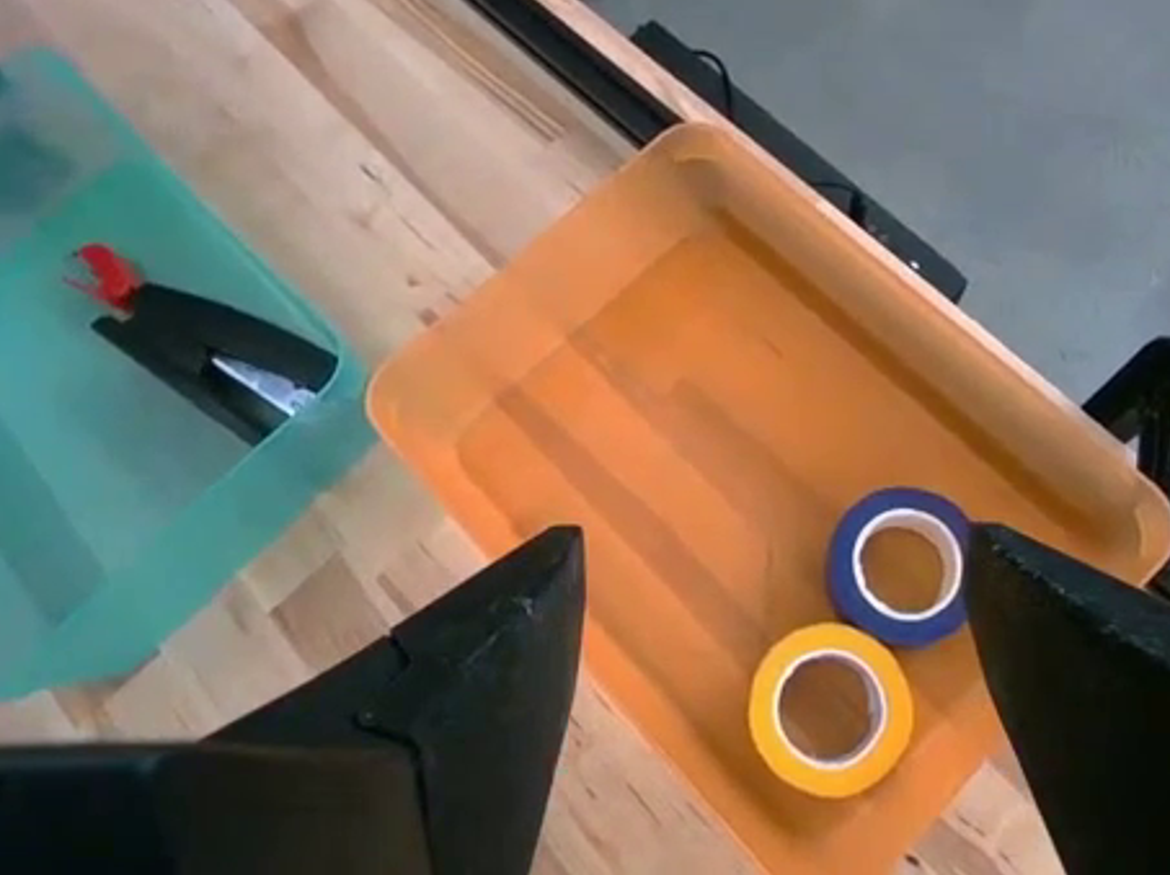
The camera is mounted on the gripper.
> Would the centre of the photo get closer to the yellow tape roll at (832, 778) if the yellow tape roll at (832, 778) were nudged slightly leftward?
yes
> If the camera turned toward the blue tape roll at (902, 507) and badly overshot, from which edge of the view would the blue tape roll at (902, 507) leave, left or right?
left
